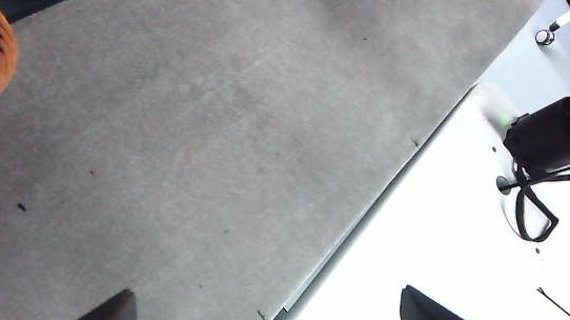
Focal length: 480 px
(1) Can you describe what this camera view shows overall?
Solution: A large, mostly bare grey surface fills much of the view, with a few small dark specks scattered over it. A bright white panel runs diagonally along the lower right, with a black object and a looped black strap or cable near the right edge. Part of something orange shows at the upper left edge, and dark tips poke in at the bottom.
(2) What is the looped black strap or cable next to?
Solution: It is next to a bulky black object at the right edge.
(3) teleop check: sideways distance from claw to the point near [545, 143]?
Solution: 25.5 cm to the right
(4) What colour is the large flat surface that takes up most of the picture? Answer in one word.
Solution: Grey
